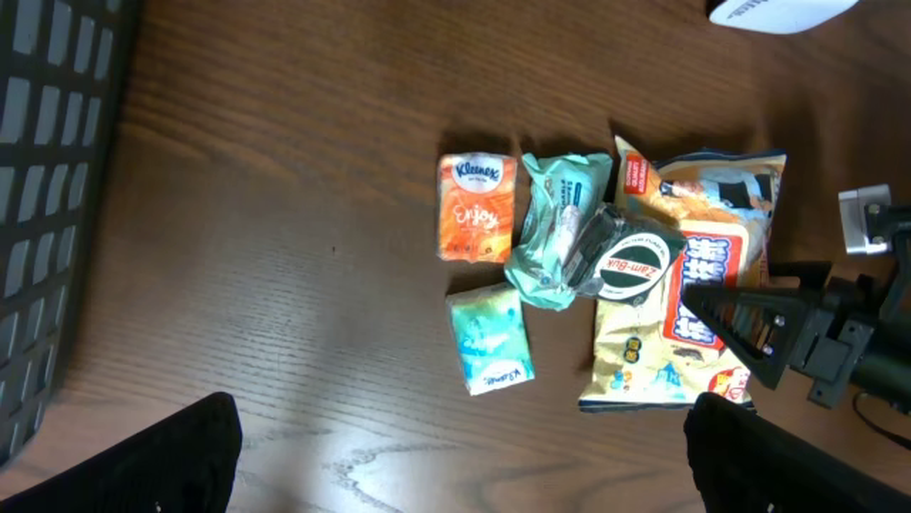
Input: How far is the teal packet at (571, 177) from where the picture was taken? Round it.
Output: It's about 33 centimetres away.
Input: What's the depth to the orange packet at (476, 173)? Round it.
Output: It's roughly 31 centimetres from the lens.
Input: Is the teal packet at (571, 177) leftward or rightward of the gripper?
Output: Going by the photo, right.
